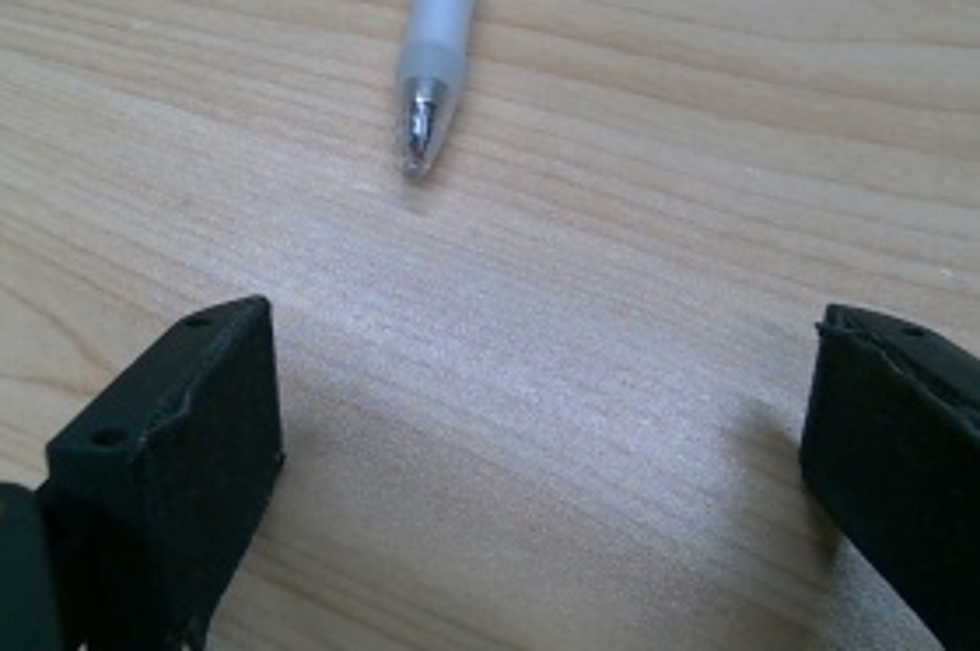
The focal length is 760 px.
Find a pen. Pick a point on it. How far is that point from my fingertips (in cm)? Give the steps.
Where the fingertips would meet: at (538, 369), depth ≈ 11.2 cm
Pen: at (435, 64), depth ≈ 12.7 cm
Ahead = object depth − fingertip depth = 12.7 − 11.2 = 1.5 cm
Right of the fingertips ≈ -1.6 cm
Down from the fingertips ≈ -5.0 cm
Distance = √(ahead² + right² + down²) = √(1.5² + (-1.6)² + (-5.0)²) = 5.5 cm
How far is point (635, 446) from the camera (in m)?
0.11
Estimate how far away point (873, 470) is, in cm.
8.0
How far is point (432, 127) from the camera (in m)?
0.12
